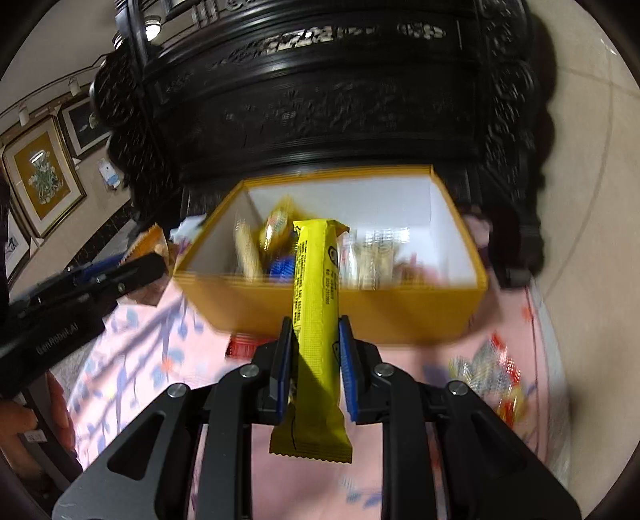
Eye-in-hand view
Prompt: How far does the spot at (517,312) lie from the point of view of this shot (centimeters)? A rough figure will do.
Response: 26 centimeters

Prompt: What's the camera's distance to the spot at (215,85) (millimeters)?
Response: 329 millimeters

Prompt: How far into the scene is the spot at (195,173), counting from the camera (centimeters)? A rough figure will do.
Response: 47 centimeters

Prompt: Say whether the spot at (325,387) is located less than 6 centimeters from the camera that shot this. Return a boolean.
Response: false

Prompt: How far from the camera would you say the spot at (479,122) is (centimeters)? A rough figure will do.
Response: 29 centimeters

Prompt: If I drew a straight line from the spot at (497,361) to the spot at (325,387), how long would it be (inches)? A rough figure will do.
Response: 9 inches

